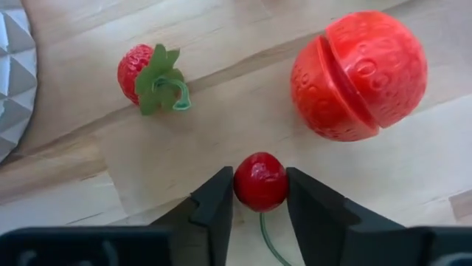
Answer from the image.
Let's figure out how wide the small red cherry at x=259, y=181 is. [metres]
I'd put it at 0.022m.
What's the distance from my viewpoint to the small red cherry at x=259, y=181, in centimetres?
Depth: 9.2cm.
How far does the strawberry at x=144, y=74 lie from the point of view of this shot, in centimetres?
8.6cm.
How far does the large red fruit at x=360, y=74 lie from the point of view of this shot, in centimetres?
6.7cm or so.
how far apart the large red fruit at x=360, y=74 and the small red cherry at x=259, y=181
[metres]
Somewhere around 0.050m.
